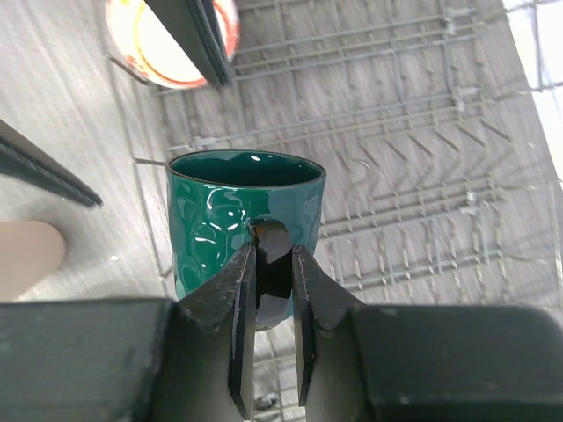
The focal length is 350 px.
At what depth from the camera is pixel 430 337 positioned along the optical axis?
3.2cm

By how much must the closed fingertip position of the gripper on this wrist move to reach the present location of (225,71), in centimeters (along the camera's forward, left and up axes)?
(1.2, 2.4, 8.3)

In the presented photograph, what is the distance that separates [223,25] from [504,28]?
12.43 inches

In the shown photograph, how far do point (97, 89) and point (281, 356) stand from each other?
357mm

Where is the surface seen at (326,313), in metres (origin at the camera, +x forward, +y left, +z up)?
(0.074, -0.009, -0.022)

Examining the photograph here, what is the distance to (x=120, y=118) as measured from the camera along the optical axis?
0.361 meters

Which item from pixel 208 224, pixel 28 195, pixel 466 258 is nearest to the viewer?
pixel 208 224

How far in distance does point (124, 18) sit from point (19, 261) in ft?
0.712

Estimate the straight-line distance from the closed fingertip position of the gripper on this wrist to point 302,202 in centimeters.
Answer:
3.6

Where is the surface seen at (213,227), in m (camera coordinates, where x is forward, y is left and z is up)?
(0.165, 0.033, -0.008)

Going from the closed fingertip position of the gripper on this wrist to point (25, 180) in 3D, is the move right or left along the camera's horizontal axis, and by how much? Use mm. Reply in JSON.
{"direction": "left", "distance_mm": 90}

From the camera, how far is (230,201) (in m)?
0.159

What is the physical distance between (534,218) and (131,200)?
470 mm

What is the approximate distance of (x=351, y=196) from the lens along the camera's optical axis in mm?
391

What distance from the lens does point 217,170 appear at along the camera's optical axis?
23.1 cm

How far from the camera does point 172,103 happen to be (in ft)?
1.194

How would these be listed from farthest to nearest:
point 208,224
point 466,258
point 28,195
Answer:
point 466,258 > point 28,195 > point 208,224

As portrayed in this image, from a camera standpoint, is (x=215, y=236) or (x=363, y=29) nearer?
(x=215, y=236)

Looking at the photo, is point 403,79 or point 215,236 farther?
point 403,79

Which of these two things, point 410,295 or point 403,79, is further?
point 410,295

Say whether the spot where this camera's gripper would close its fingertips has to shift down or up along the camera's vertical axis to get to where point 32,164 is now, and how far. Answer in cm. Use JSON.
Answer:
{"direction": "up", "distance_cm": 3.4}

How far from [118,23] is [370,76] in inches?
9.86

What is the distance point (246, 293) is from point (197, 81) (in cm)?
27.3

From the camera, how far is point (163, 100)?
0.363 m

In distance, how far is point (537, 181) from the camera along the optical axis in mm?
408

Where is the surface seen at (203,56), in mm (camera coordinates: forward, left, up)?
(151, 35, 68)

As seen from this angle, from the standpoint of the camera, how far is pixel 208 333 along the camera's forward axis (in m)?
0.044
